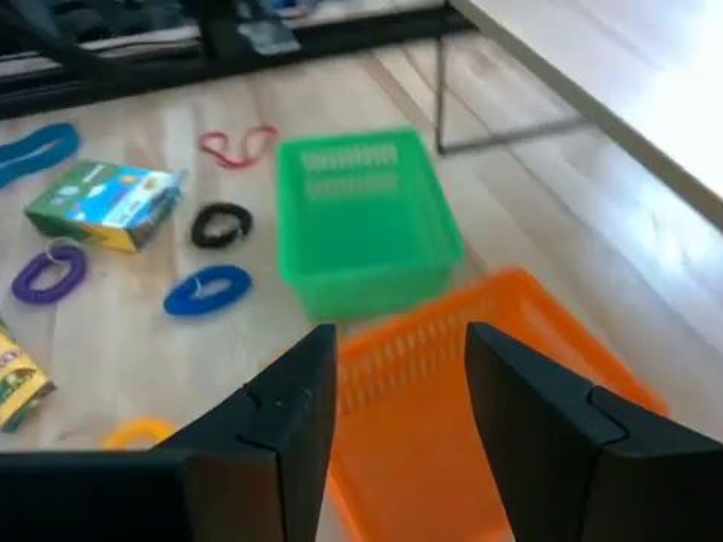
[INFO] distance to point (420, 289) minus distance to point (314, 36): -298 millimeters
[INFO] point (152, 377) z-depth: 314 millimeters
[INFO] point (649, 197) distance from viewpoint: 407 millimeters
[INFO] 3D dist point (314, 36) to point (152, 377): 477 millimeters
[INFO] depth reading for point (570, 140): 469 millimeters
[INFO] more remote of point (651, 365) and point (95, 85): point (95, 85)
